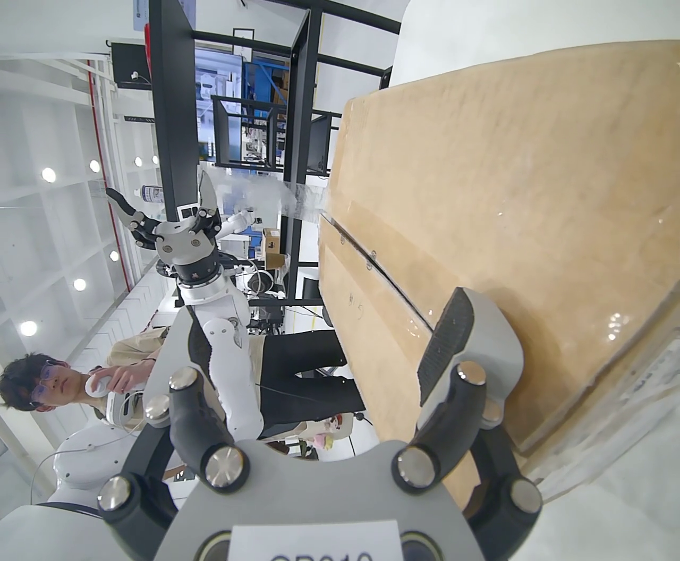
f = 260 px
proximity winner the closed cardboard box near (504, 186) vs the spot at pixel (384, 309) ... The closed cardboard box near (504, 186)
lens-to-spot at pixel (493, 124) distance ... 97 mm
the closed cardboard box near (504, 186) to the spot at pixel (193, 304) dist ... 443 mm
